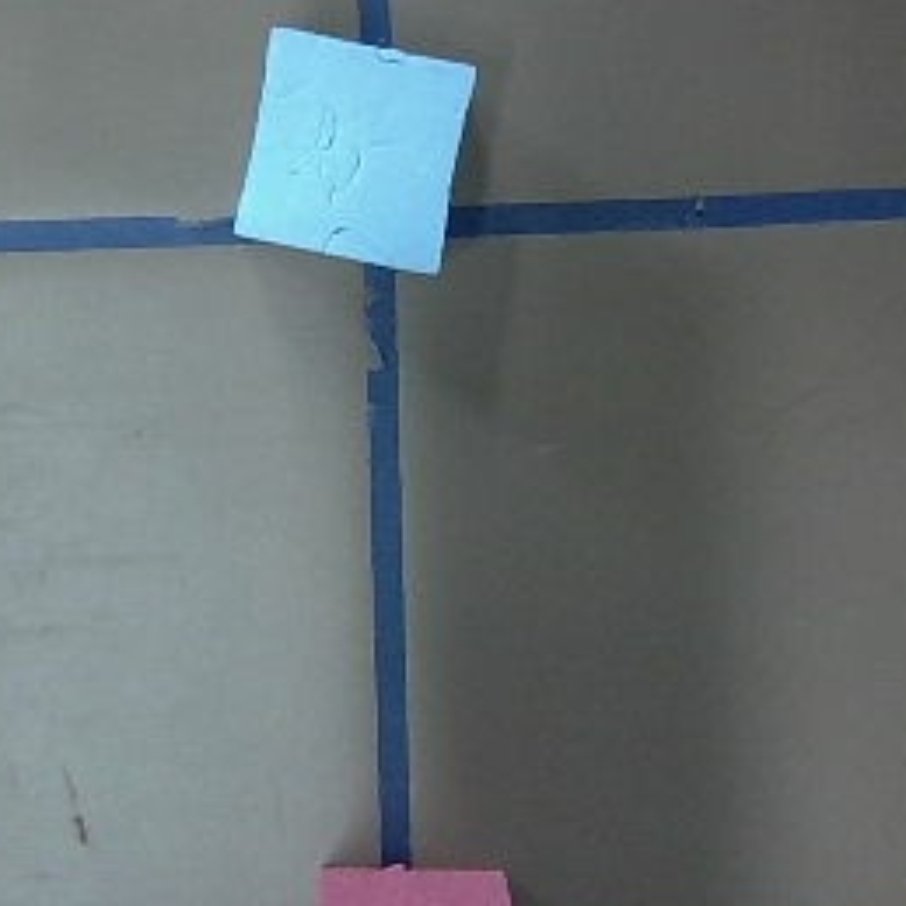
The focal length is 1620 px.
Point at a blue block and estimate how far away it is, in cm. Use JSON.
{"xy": [362, 124], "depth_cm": 45.6}
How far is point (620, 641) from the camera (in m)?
0.525
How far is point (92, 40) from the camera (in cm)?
51.3
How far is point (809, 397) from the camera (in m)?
0.518
